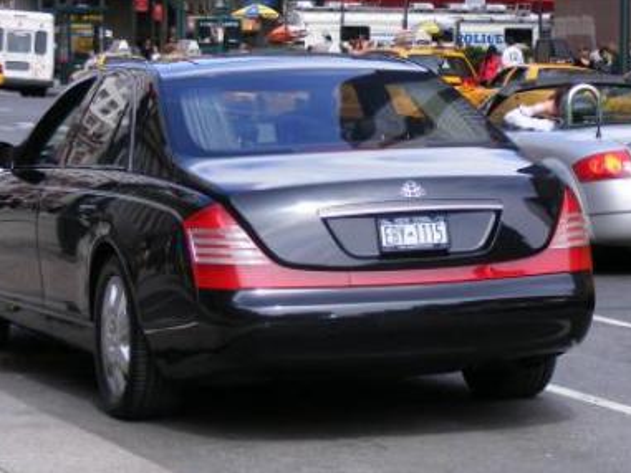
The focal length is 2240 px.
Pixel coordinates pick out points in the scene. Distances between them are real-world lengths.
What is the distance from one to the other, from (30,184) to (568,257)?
9.84 ft

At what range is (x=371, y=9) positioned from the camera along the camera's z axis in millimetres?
68700

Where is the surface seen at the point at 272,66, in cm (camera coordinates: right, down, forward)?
(-19, -77, 1014)

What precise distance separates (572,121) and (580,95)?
0.70ft

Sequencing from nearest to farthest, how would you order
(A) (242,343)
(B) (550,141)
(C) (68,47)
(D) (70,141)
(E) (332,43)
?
(A) (242,343), (D) (70,141), (B) (550,141), (E) (332,43), (C) (68,47)

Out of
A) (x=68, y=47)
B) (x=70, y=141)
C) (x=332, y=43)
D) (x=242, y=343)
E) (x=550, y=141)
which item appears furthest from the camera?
(x=68, y=47)

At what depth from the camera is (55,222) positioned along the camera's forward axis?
10513 millimetres

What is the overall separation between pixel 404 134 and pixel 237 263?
1.33m

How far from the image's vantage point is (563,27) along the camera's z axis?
63.0 m

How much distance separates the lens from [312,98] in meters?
9.97

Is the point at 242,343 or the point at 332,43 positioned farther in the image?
the point at 332,43

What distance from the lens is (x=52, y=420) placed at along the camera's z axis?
967 centimetres

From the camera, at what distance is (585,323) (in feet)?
31.0

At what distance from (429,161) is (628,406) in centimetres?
159

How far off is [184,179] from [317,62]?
122 cm

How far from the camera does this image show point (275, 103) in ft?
32.6

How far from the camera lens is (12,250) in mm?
11226

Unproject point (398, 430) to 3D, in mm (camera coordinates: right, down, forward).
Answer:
(351, 826, 9526)

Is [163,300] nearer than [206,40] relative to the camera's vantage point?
Yes

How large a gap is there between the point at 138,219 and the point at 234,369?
90 centimetres

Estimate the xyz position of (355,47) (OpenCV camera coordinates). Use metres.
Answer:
(0.97, -4.65, 55.08)

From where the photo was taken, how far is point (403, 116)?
1003 centimetres

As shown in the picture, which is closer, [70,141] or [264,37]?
[70,141]
